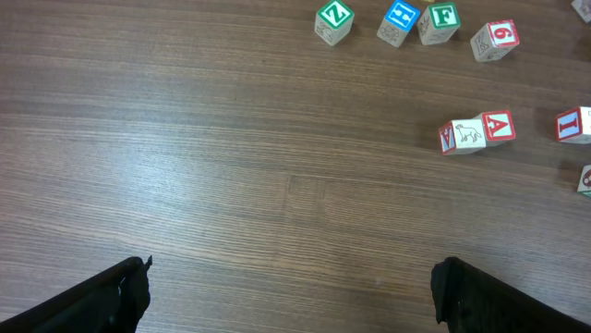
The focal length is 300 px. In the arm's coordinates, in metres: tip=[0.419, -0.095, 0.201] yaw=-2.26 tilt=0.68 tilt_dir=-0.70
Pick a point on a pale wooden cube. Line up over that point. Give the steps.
Pale wooden cube: pixel (463, 140)
Spot straight below the gripper: (294, 247)
Error right in the image ≈ 0.163 m
Error up in the image ≈ 0.102 m
Image right, in the arm's axes = (cos(yaw), sin(yaw)) = (cos(-2.26), sin(-2.26)) = (-0.636, -0.772)
Image up, in the arm's axes = (-sin(yaw), cos(yaw)) = (0.772, -0.636)
Move = error right × image right + error up × image up = 0.163 × (-0.636, -0.772) + 0.102 × (0.772, -0.636) = (-0.025, -0.191) m
New position = tip + move = (0.419, -0.095) + (-0.025, -0.191) = (0.394, -0.286) m
Distance to move = √((-0.025)² + (-0.191)²) = 0.193 m
Lined up before the move (within 0.02 m)? 0.193 ≥ 0.02, so no
